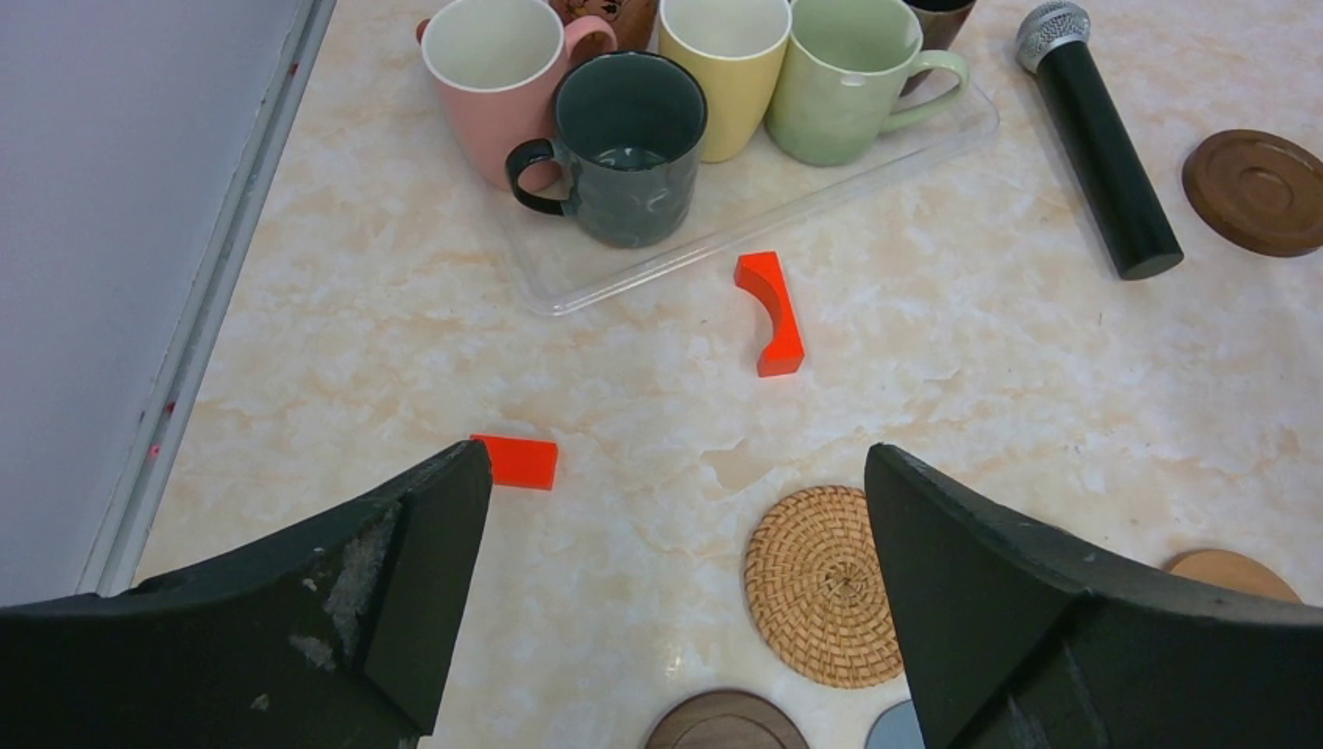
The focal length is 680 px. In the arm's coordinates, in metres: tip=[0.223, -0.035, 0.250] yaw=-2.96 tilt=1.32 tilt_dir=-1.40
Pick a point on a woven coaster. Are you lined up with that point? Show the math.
Woven coaster: pixel (815, 592)
Going straight down, the gripper lands at: (653, 601)
Offset right in the picture ≈ 0.088 m
Offset up in the picture ≈ 0.004 m
Picture right, in the arm's axes = (cos(yaw), sin(yaw)) = (cos(-2.96), sin(-2.96)) = (-0.984, -0.181)
Picture up, in the arm's axes = (-sin(yaw), cos(yaw)) = (0.181, -0.984)
Move = offset right * picture right + offset up * picture up = 0.088 * (-0.984, -0.181) + 0.004 * (0.181, -0.984) = (-0.086, -0.020) m
New position = tip + move = (0.223, -0.035) + (-0.086, -0.020) = (0.137, -0.055) m
Distance to move = sqrt((-0.086)^2 + (-0.020)^2) = 0.088 m
Lined up (within 0.02 m)? 0.088 >= 0.02, so no
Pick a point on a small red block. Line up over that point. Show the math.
Small red block: pixel (521, 456)
Going straight down, the gripper lands at: (653, 601)
Offset right in the picture ≈ -0.076 m
Offset up in the picture ≈ 0.076 m
Picture right, in the arm's axes = (cos(yaw), sin(yaw)) = (cos(-2.96), sin(-2.96)) = (-0.984, -0.181)
Picture up, in the arm's axes = (-sin(yaw), cos(yaw)) = (0.181, -0.984)
Move = offset right * picture right + offset up * picture up = -0.076 * (-0.984, -0.181) + 0.076 * (0.181, -0.984) = (0.089, -0.061) m
New position = tip + move = (0.223, -0.035) + (0.089, -0.061) = (0.312, -0.096) m
Distance to move = sqrt(0.089^2 + (-0.061)^2) = 0.108 m
Already lined up (within 0.02 m)? 0.108 >= 0.02, so no
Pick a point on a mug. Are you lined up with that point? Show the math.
Mug: pixel (626, 105)
Going straight down, the gripper lands at: (653, 601)
Offset right in the picture ≈ -0.022 m
Offset up in the picture ≈ 0.295 m
Picture right, in the arm's axes = (cos(yaw), sin(yaw)) = (cos(-2.96), sin(-2.96)) = (-0.984, -0.181)
Picture up, in the arm's axes = (-sin(yaw), cos(yaw)) = (0.181, -0.984)
Move = offset right * picture right + offset up * picture up = -0.022 * (-0.984, -0.181) + 0.295 * (0.181, -0.984) = (0.075, -0.286) m
New position = tip + move = (0.223, -0.035) + (0.075, -0.286) = (0.298, -0.321) m
Distance to move = sqrt(0.075^2 + (-0.286)^2) = 0.296 m
Lined up (within 0.02 m)? 0.296 >= 0.02, so no
